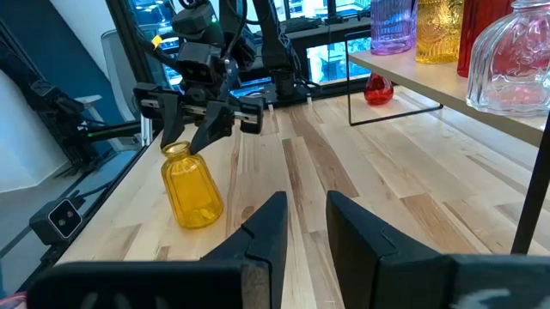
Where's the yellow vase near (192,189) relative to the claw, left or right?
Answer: Left
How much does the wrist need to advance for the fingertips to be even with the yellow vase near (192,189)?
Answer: 21.7 cm
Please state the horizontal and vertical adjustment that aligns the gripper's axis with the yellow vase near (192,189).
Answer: Left 12.2 cm, down 10.7 cm
